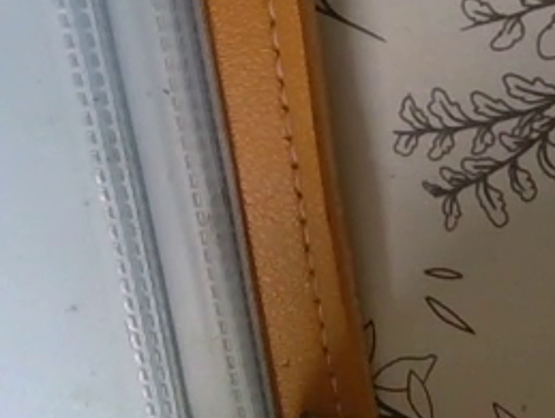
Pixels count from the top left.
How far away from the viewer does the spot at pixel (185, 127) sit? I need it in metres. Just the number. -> 0.087
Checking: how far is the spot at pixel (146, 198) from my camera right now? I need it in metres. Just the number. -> 0.091
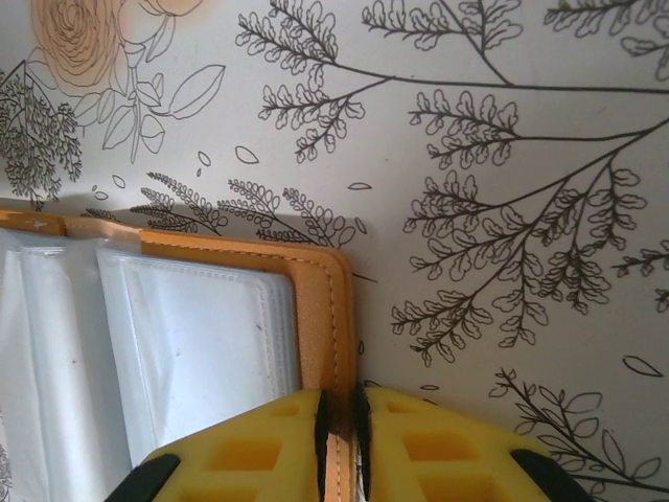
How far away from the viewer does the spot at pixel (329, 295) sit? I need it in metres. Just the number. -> 0.086
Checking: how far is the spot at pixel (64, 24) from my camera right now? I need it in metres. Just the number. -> 0.113
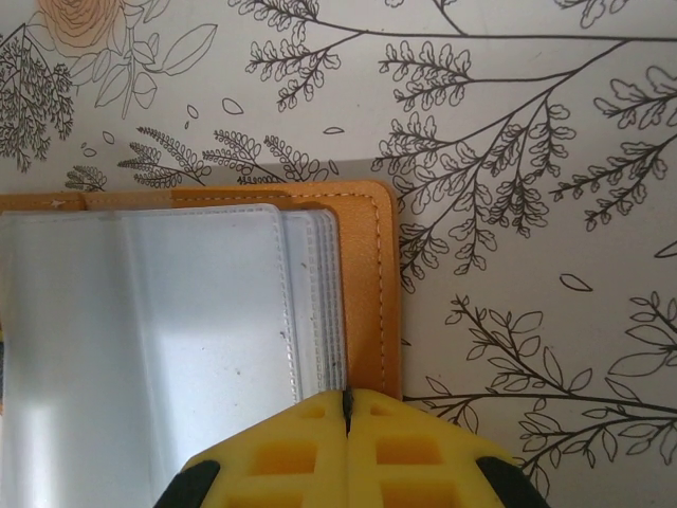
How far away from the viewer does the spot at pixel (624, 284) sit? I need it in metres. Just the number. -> 0.073
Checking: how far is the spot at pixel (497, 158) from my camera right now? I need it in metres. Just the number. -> 0.079
